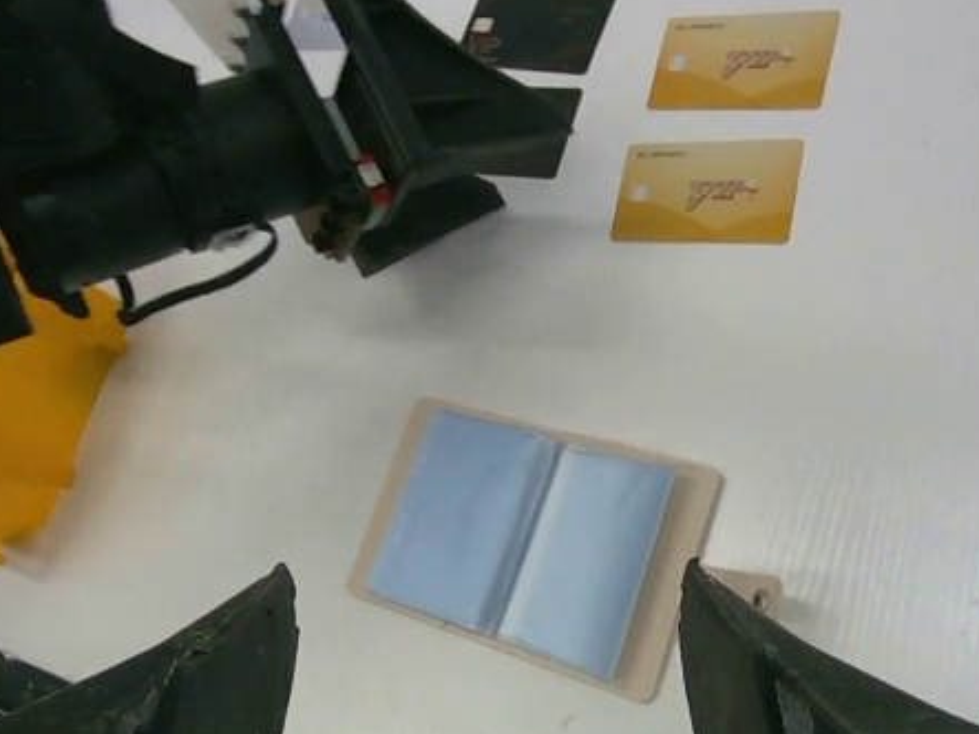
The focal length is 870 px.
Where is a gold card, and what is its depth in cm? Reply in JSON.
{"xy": [759, 58], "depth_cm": 42.0}
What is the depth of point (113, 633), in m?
0.479
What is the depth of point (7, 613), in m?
0.513
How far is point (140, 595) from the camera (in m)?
0.478
